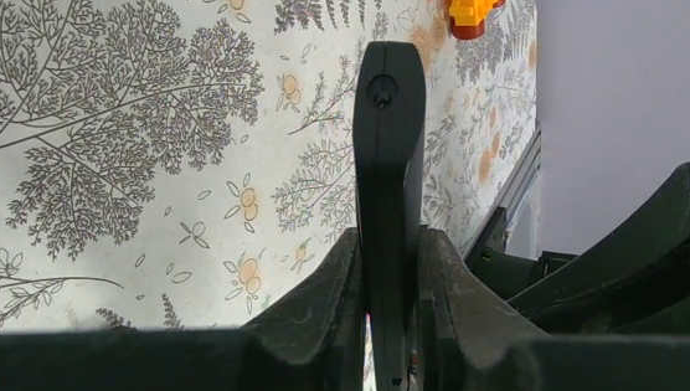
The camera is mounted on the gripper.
Query: hey which is further back, the remote @ (x=390, y=143) or the spot at (x=499, y=266)
Tell me briefly.
Result: Probably the spot at (x=499, y=266).
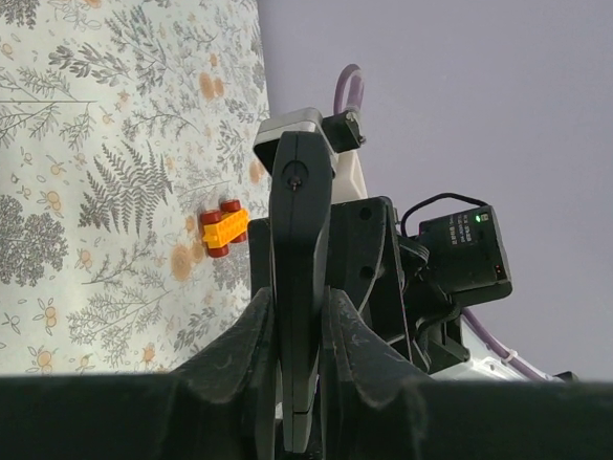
Query: hey which is further back, the spot at (x=402, y=111) or the bar @ (x=300, y=225)
Tell me briefly.
Result: Probably the spot at (x=402, y=111).
